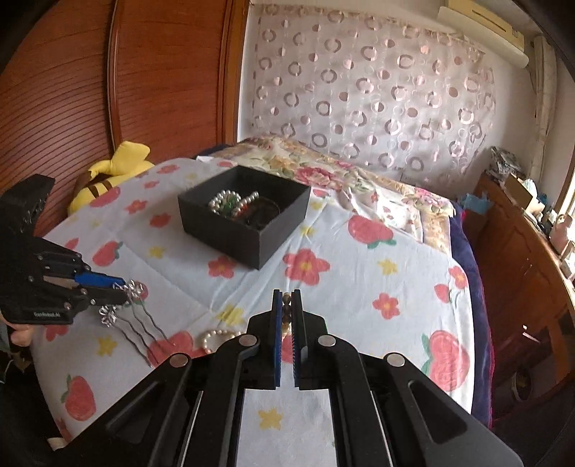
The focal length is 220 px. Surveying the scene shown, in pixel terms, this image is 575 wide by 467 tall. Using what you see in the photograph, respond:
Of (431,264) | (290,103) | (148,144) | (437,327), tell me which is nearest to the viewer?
(437,327)

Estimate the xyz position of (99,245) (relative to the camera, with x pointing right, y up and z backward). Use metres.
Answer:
(-0.276, -0.005, -0.240)

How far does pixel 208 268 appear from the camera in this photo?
243mm

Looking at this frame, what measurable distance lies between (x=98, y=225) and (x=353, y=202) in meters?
0.892

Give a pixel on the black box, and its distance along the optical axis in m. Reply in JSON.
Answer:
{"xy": [230, 234], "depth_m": 0.233}

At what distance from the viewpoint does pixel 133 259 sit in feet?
0.772

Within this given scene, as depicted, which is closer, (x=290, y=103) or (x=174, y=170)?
(x=174, y=170)

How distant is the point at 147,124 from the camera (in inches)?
29.40

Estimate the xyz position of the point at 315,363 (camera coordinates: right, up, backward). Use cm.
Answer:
(1.1, -4.4, -7.2)

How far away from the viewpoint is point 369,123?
1.639 m

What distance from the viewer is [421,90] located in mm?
1246

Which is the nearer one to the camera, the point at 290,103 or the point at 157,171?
the point at 157,171

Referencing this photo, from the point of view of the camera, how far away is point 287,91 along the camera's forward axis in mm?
1741

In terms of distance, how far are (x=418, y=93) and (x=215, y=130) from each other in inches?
64.13

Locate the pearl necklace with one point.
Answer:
[215, 340]

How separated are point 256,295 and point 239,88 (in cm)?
237.3

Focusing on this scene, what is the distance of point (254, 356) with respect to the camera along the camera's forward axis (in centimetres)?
7.4

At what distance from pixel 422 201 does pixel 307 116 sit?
1359mm

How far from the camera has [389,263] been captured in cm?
28.1
